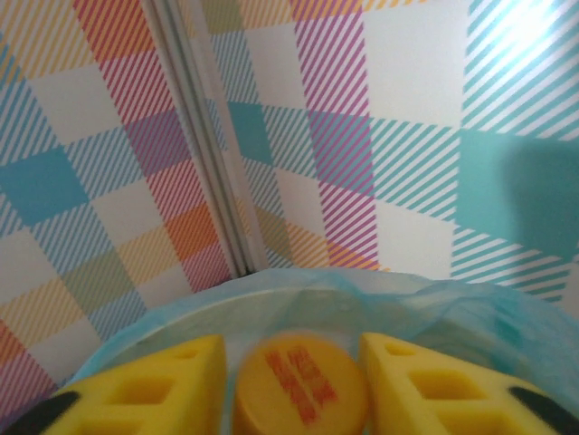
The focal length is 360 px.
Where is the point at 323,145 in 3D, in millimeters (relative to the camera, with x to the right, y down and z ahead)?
(43, -82, 399)

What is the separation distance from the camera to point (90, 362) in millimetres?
181

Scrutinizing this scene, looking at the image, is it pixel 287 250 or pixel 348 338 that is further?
pixel 287 250

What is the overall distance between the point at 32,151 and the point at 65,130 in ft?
0.164

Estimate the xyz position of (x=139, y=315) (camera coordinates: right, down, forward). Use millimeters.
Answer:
(-265, 176, 643)

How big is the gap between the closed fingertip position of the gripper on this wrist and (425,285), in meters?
0.114

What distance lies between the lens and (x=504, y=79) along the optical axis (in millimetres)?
232

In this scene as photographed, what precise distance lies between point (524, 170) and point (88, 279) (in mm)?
592

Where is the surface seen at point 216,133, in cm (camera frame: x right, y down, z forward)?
(-11.4, -14.1, 59.1)

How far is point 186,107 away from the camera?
56.7cm

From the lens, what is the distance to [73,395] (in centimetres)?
6.2

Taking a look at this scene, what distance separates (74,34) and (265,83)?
260 millimetres

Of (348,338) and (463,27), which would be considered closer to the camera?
(348,338)

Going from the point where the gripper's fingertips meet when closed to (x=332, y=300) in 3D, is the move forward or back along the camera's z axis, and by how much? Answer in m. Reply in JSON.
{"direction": "forward", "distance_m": 0.112}

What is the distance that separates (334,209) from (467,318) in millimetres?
283

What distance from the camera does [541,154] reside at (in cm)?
23.5

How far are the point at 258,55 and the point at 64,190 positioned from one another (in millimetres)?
333

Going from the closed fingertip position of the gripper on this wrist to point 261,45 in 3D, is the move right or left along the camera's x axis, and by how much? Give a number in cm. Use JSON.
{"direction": "left", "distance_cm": 2.9}

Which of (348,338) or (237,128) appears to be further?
(237,128)

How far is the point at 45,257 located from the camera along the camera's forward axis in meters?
0.515

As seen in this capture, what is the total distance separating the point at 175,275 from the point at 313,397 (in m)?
0.629

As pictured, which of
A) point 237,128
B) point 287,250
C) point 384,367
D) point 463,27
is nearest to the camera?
point 384,367

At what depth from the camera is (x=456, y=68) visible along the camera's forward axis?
25.1cm

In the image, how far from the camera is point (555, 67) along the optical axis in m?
0.209

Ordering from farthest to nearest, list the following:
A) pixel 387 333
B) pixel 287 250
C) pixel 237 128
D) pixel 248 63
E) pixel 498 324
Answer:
pixel 287 250, pixel 237 128, pixel 248 63, pixel 387 333, pixel 498 324

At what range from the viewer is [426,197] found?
12.75 inches

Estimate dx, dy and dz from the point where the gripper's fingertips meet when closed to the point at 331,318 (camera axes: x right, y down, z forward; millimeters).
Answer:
(26, 24, 118)
